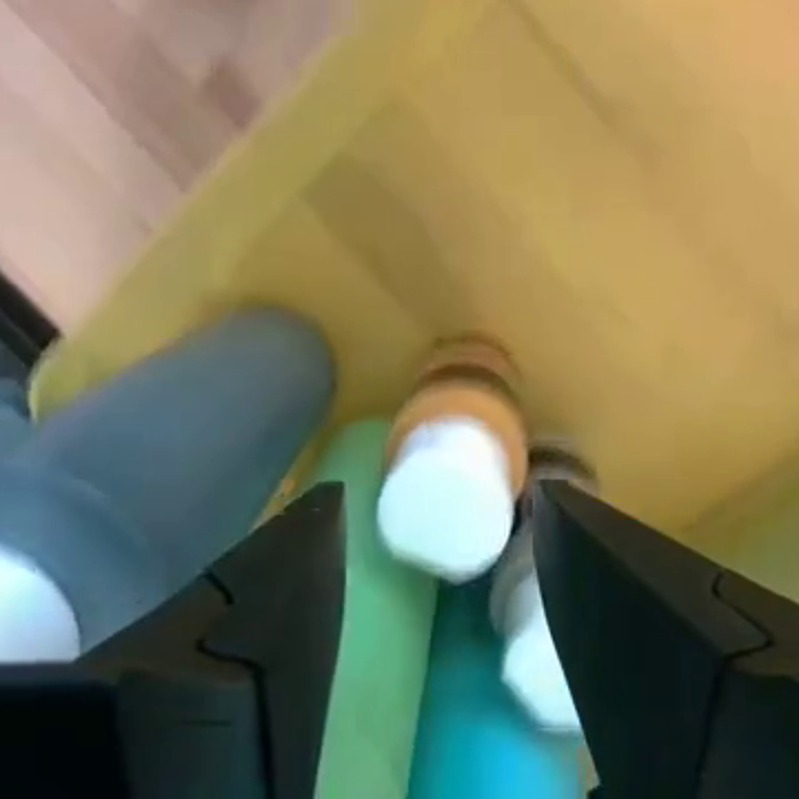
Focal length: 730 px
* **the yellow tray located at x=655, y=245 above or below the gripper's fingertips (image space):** above
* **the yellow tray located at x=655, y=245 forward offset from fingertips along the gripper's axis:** 5 in
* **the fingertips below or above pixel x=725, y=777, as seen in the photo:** above
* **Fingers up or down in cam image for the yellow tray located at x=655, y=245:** up
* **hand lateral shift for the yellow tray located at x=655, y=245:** right by 3 in
